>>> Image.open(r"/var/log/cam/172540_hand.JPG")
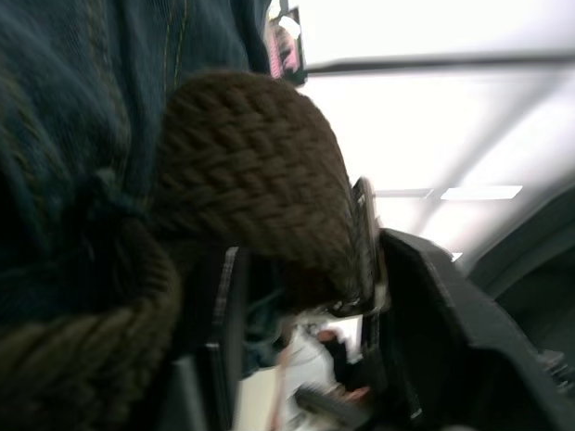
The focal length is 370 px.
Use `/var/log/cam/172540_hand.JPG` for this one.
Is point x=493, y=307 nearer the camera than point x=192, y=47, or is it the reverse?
point x=493, y=307
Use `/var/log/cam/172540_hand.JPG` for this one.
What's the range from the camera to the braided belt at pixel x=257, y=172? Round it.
7 cm
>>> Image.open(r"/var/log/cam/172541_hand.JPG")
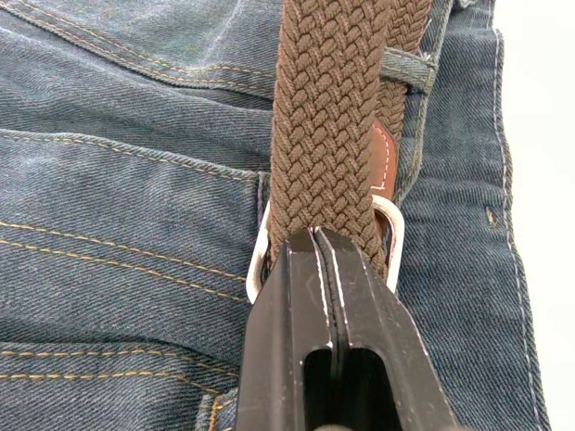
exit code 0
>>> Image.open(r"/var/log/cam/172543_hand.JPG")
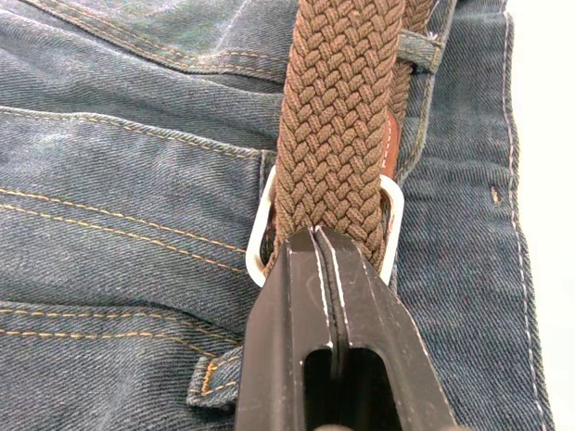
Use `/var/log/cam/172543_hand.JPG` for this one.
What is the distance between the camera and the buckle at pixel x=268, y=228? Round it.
11 cm
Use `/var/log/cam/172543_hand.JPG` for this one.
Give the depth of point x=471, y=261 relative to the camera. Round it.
11 cm
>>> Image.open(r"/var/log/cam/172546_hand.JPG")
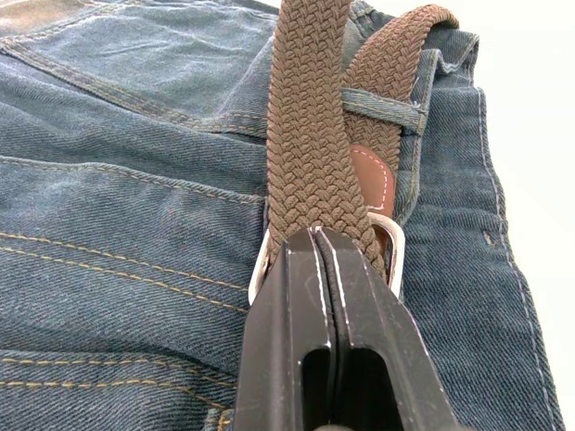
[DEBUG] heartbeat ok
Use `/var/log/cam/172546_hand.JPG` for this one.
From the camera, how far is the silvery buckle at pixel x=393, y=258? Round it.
10 cm
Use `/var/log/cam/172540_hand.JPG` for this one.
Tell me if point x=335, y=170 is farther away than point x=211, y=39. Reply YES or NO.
NO
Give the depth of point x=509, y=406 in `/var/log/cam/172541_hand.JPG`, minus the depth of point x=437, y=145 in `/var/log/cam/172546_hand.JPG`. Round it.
-6 cm
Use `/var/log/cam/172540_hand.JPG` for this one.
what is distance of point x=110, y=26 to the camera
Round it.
9 cm
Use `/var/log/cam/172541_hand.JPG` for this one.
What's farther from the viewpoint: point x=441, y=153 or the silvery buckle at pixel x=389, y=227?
point x=441, y=153
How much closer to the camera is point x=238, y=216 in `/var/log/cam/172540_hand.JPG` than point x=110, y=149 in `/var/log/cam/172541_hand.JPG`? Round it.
5 cm
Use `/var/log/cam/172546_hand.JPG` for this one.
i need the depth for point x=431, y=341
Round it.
10 cm
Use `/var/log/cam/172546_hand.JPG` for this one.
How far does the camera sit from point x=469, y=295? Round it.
11 cm
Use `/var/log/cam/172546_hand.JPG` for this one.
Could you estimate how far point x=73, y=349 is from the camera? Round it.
9 cm
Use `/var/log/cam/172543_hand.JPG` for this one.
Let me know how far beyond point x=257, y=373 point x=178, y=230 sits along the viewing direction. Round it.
5 cm
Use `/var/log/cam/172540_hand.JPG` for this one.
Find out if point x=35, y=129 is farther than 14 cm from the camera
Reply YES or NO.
NO
